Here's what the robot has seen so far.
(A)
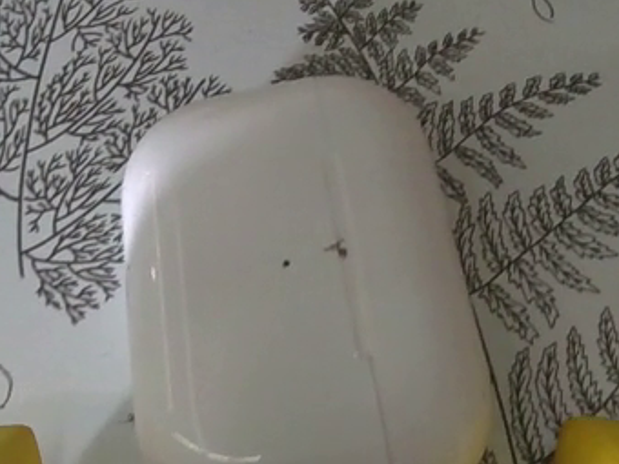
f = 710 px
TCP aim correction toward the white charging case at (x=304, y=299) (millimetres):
0 right; 23 up
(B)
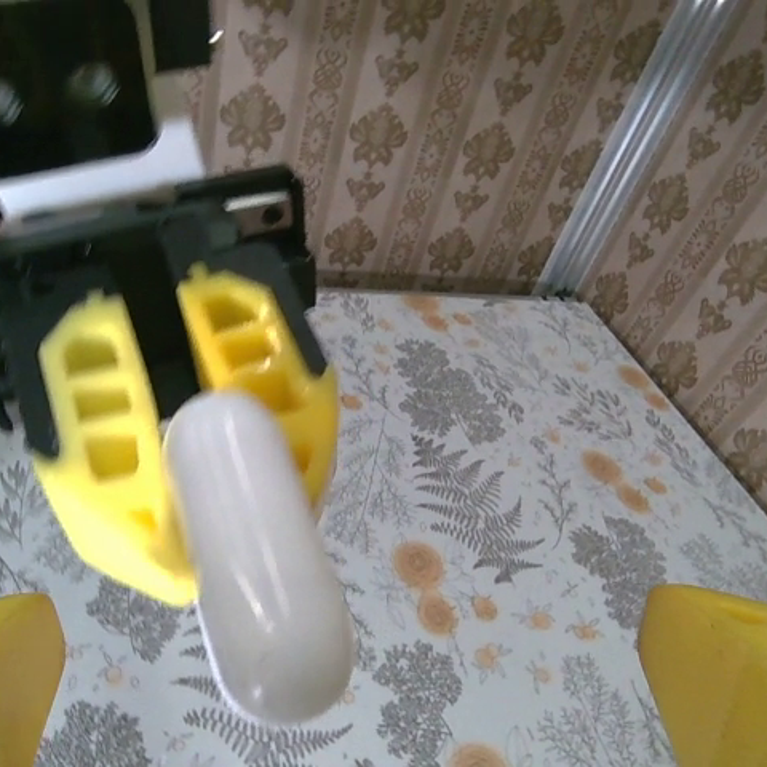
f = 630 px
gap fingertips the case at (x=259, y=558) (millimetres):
20
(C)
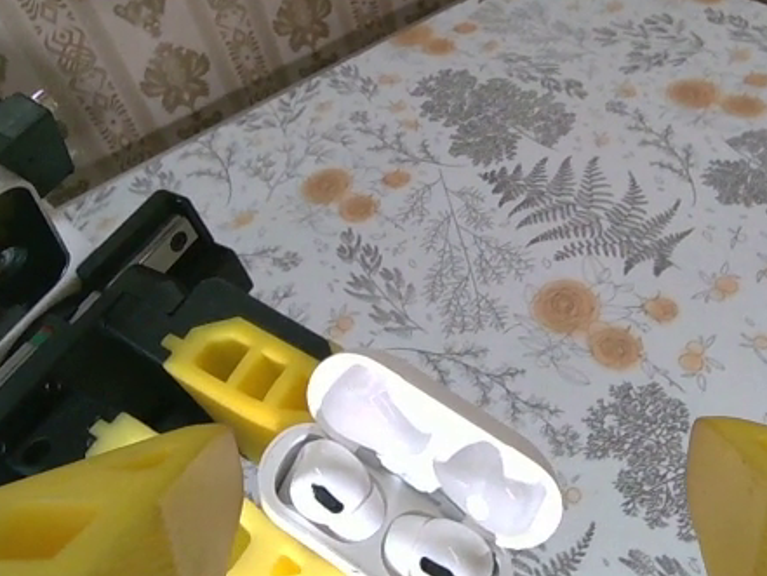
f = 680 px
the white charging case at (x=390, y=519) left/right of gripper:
left
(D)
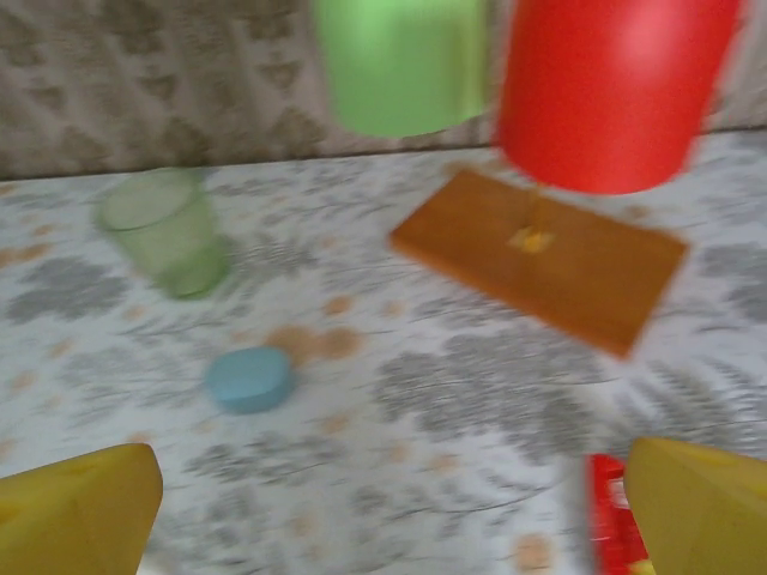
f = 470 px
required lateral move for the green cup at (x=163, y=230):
left
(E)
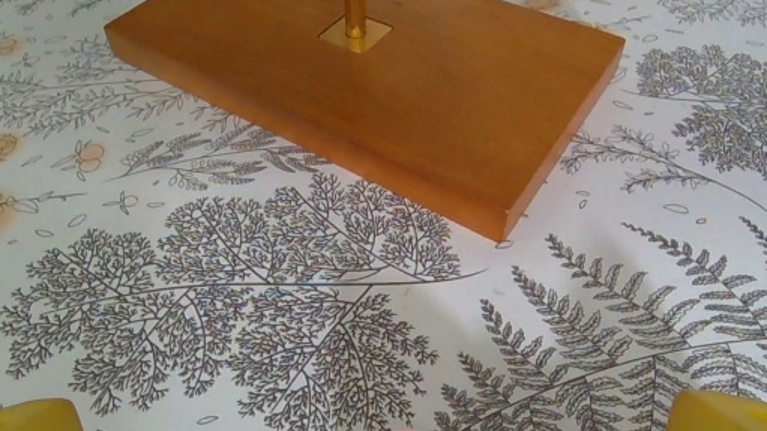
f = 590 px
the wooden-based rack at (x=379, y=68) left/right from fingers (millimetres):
5 right
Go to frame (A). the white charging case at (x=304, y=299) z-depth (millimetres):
85
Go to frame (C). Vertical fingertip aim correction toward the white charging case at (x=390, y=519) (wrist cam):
down
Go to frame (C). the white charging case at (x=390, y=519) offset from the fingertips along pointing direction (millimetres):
30
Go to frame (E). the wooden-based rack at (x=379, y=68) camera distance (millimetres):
251
